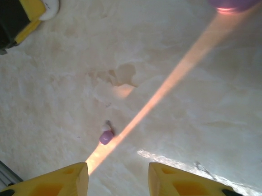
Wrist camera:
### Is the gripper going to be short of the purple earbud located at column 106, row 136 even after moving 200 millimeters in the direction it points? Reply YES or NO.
NO

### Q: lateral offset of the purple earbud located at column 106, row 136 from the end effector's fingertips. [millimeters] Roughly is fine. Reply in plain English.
Seen from the wrist camera, the purple earbud located at column 106, row 136 is offset from the fingertips by 14 millimeters to the left.

